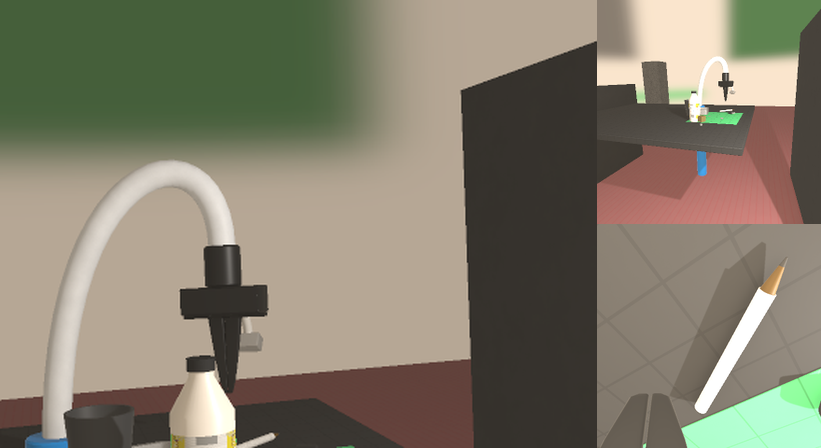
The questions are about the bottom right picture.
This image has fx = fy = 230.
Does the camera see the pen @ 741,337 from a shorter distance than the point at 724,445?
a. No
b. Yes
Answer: b
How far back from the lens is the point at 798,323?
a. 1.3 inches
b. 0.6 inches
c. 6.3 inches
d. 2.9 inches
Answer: c
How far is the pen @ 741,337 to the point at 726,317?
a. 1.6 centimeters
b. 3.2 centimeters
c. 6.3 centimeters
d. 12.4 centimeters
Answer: a
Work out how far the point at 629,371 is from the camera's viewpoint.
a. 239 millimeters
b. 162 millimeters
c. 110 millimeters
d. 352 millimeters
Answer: b
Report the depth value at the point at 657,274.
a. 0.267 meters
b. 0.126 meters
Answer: b
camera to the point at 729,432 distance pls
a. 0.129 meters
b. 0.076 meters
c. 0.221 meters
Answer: c
